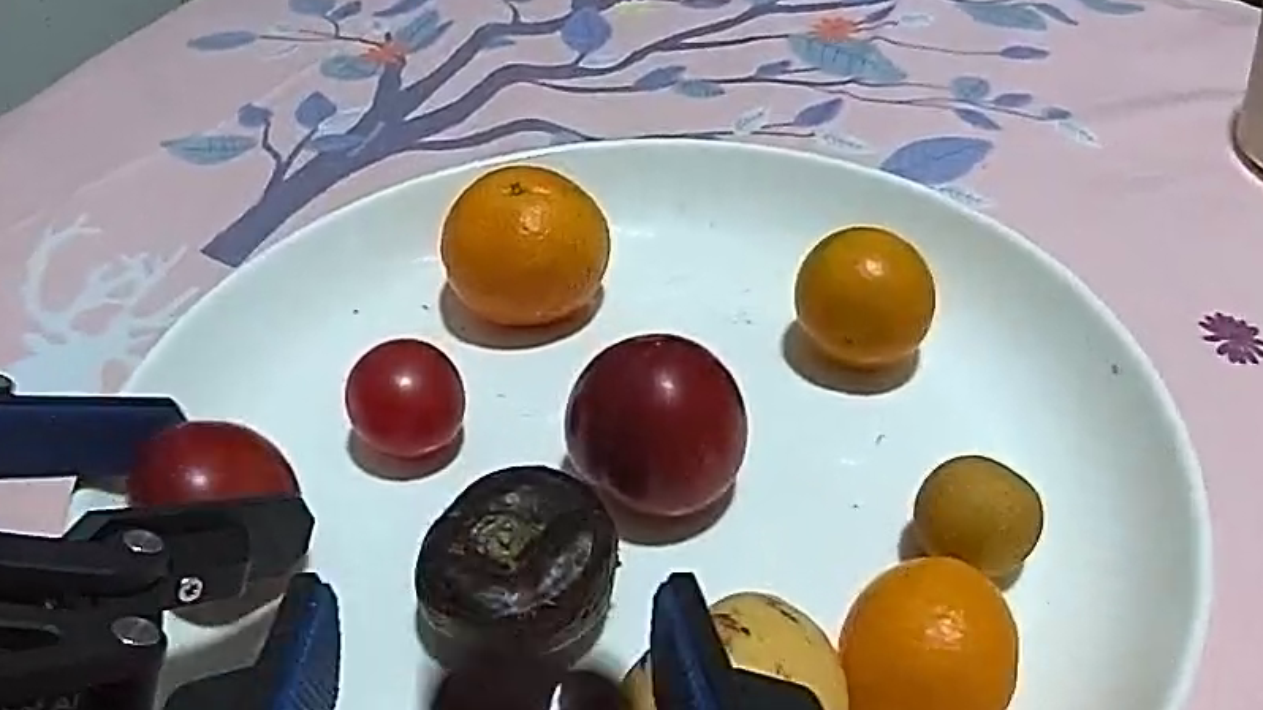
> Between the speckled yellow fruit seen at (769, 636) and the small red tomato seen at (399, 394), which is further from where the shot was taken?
the small red tomato
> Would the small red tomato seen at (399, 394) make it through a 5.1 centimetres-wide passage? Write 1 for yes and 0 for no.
1
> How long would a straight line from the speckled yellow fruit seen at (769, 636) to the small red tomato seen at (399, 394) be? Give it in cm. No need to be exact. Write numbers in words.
eleven centimetres
